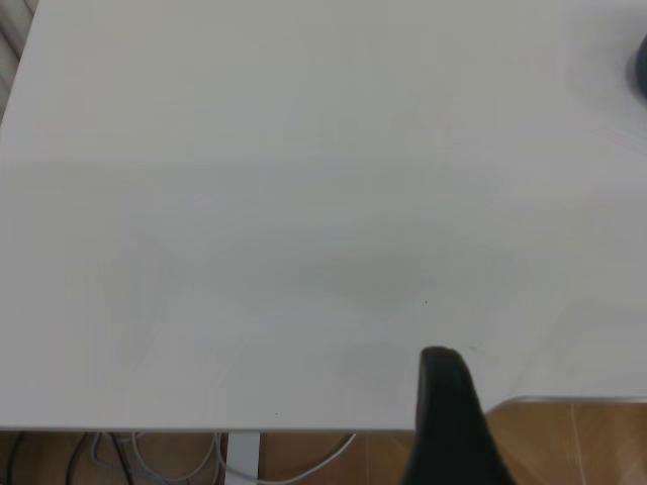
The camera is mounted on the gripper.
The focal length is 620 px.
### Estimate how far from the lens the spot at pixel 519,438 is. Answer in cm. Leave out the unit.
130.6

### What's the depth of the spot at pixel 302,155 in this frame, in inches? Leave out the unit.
22.0

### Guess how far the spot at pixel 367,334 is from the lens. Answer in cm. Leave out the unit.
48.0

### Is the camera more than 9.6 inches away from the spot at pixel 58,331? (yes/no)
Yes

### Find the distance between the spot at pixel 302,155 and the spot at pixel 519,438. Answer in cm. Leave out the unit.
98.3

